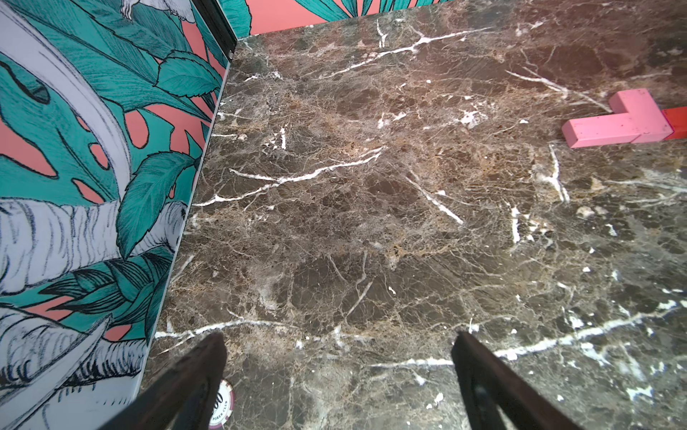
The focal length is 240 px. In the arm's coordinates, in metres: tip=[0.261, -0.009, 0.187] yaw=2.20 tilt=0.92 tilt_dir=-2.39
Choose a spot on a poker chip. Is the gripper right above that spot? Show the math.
Poker chip: at (223, 404)
Going straight down, the gripper lands at: (365, 335)
Error right in the image: about -0.151 m
Error up in the image: about -0.060 m
Image right, in the arm's axes = (cos(yaw), sin(yaw)) = (cos(2.20), sin(2.20)) = (-0.589, 0.808)
Image up, in the arm's axes = (-sin(yaw), cos(yaw)) = (-0.808, -0.589)
Move = error right * image right + error up * image up = -0.151 * (-0.589, 0.808) + (-0.060) * (-0.808, -0.589) = (0.137, -0.087) m
Target = tip + move = (0.261, -0.009) + (0.137, -0.087) = (0.398, -0.096) m
Length of the move = sqrt(0.137^2 + (-0.087)^2) = 0.162 m
Lined up (within 0.02 m)? 0.162 >= 0.02, so no
